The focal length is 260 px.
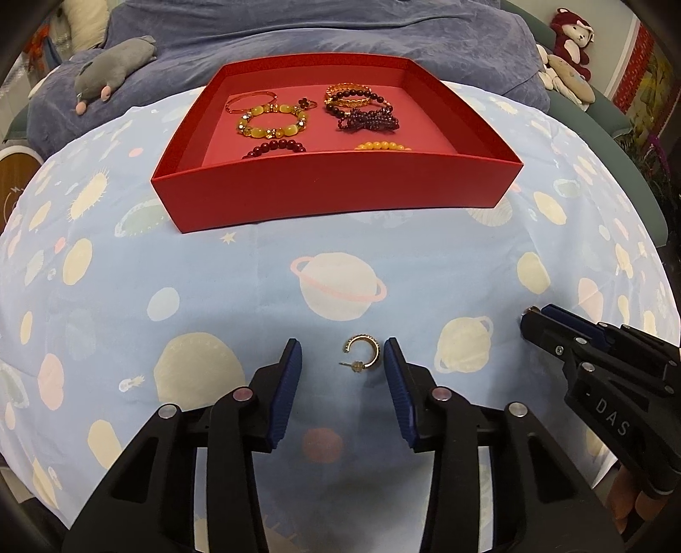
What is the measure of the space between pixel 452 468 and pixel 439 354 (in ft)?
0.279

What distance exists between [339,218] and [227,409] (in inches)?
5.05

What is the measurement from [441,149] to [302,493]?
0.911ft

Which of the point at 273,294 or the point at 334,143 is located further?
the point at 334,143

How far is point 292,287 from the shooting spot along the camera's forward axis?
5.53 inches

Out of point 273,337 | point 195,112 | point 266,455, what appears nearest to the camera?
point 266,455

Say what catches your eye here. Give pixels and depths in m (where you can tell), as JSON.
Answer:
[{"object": "gold hoop earring", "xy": [376, 356]}, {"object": "grey plush toy", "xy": [114, 59]}, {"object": "red box", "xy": [336, 187], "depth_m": 0.144}]

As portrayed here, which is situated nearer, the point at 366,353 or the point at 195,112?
the point at 366,353

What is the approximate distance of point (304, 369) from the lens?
12.1cm

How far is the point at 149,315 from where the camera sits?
0.408 feet

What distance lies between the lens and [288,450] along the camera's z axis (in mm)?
101

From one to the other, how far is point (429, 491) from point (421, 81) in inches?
14.71

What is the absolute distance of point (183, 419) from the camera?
0.064 m

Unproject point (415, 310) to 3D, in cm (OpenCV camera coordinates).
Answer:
(4.1, 1.9, 13.9)

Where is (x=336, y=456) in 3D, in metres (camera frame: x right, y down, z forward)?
(-0.002, 0.084, 0.101)

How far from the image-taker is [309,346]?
0.126 m

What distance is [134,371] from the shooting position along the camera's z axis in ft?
0.352

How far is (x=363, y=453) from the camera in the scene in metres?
0.102
